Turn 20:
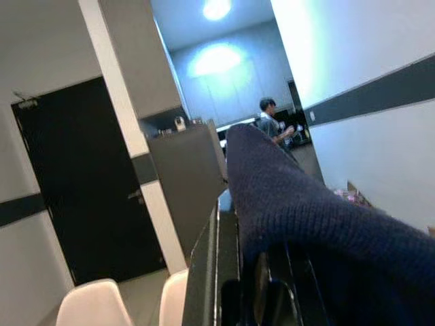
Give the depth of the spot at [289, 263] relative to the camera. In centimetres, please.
Roughly 6.4cm.
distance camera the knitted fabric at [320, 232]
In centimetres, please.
Roughly 6.4cm.
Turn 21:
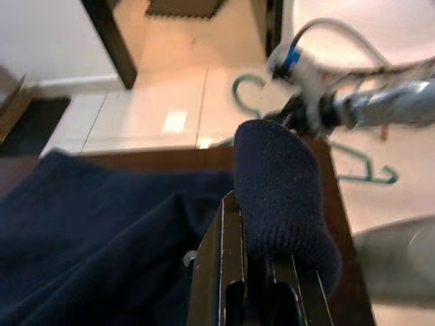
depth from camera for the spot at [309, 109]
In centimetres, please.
Roughly 39.7cm.
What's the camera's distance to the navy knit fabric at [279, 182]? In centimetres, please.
Roughly 7.8cm.
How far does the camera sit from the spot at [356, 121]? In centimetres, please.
Roughly 37.0cm.
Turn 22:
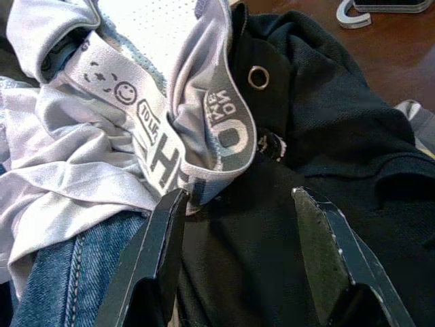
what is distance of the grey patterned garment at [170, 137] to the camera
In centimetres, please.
Roughly 11.8cm.
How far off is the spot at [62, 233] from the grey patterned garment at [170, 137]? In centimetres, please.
Roughly 6.5cm.
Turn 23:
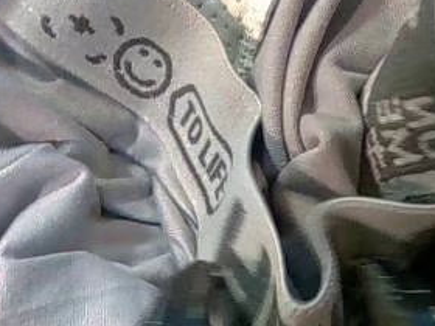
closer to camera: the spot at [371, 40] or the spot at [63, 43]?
The spot at [371, 40].
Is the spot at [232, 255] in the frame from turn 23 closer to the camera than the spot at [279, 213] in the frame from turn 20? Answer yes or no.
No.
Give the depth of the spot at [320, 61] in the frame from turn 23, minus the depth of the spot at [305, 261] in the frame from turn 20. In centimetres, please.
3.8cm.
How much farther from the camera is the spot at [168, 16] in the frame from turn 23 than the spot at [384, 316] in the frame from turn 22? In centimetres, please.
5.0cm.
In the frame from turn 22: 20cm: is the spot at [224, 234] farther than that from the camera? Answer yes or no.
No.
